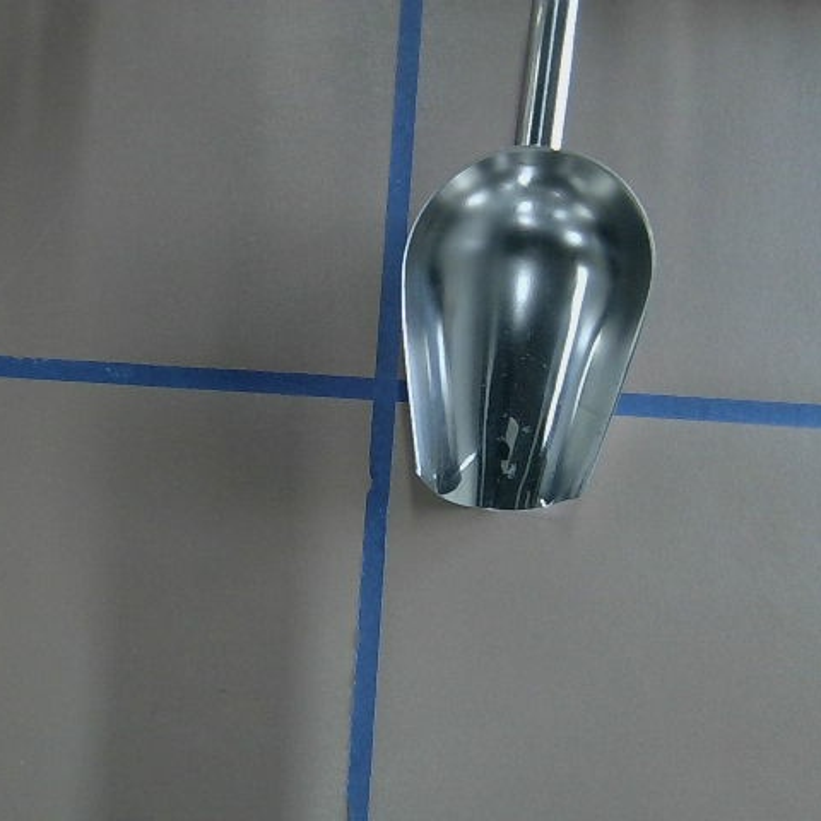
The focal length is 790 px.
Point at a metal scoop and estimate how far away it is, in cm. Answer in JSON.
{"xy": [529, 342], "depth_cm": 32.1}
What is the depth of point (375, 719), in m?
0.346
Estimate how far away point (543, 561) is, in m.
0.344
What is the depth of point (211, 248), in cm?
36.3
